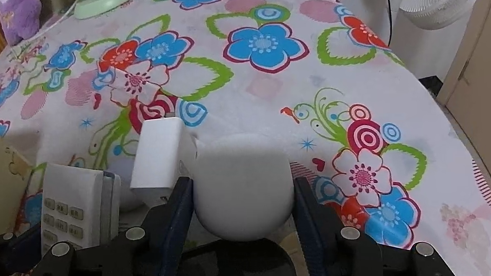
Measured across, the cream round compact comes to 4.4 cm.
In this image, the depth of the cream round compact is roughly 11.0 cm.
